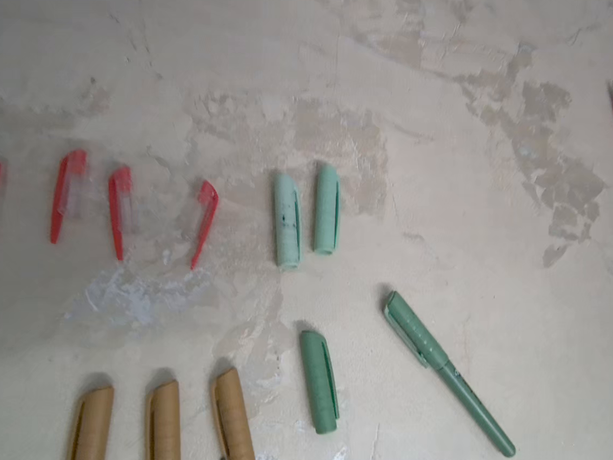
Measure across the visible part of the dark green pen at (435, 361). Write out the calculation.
True span: about 13.8 cm
Edges: (386, 297), (507, 456)
Apparent span = sqrt((507 - 386)^2 + (456 - 297)^2) = 200 px
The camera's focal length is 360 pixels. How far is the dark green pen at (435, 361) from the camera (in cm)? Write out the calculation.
Depth = focal length * true span / apparent span = 360 * 13.8 / 200 = 24.8 cm
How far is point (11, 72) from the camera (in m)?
0.21
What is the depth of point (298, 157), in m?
0.26
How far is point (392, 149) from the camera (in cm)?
28.0
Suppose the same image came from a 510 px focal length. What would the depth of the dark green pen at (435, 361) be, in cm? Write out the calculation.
Depth = focal length * true span / apparent span = 510 * 13.8 / 200 = 35.2 cm
